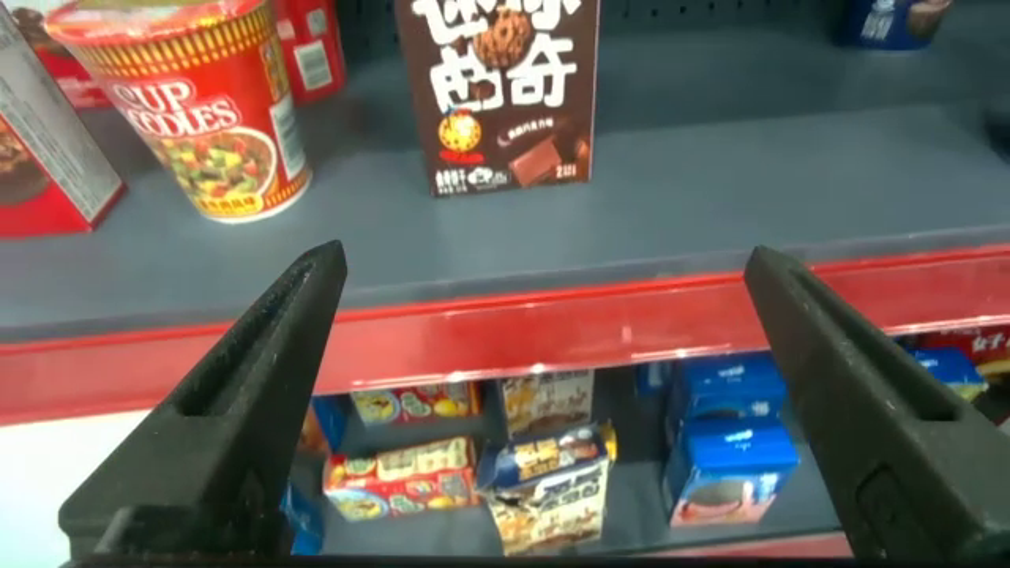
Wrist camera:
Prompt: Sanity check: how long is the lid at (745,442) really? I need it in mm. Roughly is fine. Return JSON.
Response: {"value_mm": 85}

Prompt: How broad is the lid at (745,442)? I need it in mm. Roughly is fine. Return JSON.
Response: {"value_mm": 40}

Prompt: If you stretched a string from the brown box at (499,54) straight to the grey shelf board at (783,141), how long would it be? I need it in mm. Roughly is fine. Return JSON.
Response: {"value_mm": 181}

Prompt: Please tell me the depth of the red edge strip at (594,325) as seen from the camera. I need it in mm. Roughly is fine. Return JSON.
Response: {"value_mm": 226}

